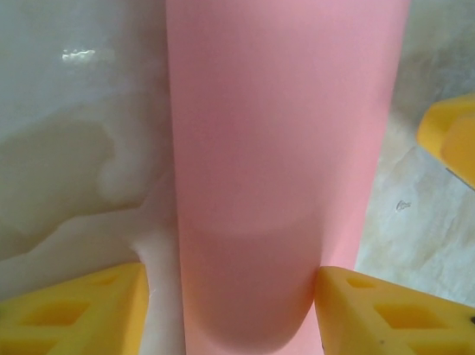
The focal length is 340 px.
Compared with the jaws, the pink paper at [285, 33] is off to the right.
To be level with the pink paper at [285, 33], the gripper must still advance 6 mm.
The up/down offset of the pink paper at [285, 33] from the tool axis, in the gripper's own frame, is 64 mm up.
